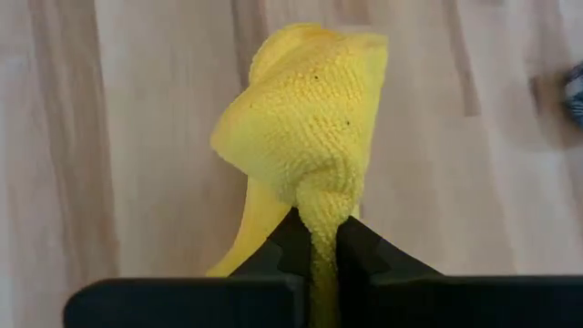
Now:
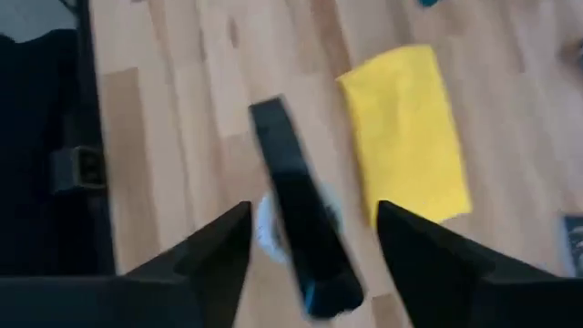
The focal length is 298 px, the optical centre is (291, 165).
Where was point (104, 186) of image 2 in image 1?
out of view
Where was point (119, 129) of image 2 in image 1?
out of view
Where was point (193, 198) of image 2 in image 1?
out of view
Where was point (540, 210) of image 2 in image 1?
out of view
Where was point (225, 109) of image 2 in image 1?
out of view
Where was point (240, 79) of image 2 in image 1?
out of view
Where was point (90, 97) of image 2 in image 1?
out of view
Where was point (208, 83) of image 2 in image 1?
out of view
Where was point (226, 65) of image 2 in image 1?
out of view
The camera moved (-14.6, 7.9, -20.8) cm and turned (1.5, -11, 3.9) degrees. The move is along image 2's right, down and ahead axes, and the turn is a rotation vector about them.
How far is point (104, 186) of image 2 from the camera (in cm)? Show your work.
Match in image 1: out of view, so can't triangulate
Depth: about 34.0 cm
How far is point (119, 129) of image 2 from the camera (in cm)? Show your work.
Match in image 1: out of view, so can't triangulate
Depth: about 36.0 cm
